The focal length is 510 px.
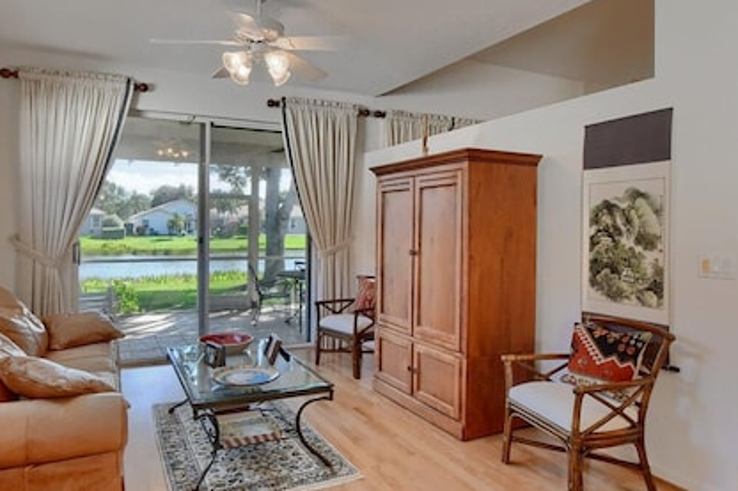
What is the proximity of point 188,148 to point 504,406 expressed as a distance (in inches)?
146

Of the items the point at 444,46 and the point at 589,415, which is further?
the point at 444,46

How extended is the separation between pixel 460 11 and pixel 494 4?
23 centimetres

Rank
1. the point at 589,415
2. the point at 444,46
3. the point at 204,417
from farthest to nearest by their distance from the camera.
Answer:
the point at 444,46, the point at 204,417, the point at 589,415

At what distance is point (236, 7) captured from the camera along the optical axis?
3.33 m

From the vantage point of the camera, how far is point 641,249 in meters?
2.86

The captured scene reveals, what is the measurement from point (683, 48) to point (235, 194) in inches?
154

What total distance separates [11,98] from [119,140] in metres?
0.92

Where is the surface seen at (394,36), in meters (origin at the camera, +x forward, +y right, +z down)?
(3.85, 0.19, -1.61)

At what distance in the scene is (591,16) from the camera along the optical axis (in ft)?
14.3

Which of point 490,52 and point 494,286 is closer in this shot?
point 494,286

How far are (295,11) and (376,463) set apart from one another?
2.93 meters

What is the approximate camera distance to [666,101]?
2728mm

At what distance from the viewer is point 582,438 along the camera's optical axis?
2.49 meters

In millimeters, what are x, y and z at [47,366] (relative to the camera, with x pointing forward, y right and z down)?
(2067, -1363, 509)

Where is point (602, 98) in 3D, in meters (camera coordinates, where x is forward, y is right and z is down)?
(3.02, 1.36, -0.86)

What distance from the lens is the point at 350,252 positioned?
5.55 m

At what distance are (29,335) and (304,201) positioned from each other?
281 centimetres

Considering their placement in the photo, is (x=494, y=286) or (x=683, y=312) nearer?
(x=683, y=312)

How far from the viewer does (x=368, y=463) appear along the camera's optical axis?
2.90 meters

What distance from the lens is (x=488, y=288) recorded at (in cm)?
327

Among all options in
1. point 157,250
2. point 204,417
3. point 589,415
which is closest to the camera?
point 589,415

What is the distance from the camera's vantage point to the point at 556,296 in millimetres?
3370
